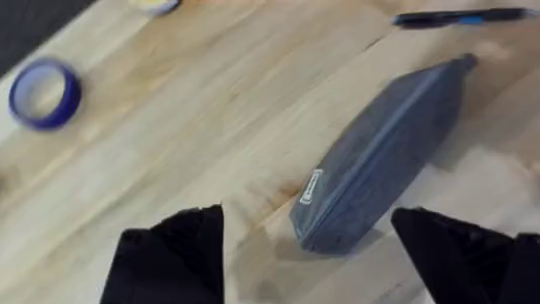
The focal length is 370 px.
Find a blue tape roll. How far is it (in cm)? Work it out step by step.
Location: (39, 70)
Edges: (27, 125), (63, 64)
Size in the image = √((63 - 27)² + (125 - 64)²) = 71 px
Real size ≈ 9.6 cm
Depth = focal length × real size / size in the image = 370 × 9.6 / 71 = 50.0 cm
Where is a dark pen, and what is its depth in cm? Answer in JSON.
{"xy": [429, 19], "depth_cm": 42.8}
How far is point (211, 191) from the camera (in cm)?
45.2
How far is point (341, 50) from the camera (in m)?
0.45
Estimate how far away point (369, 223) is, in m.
0.37
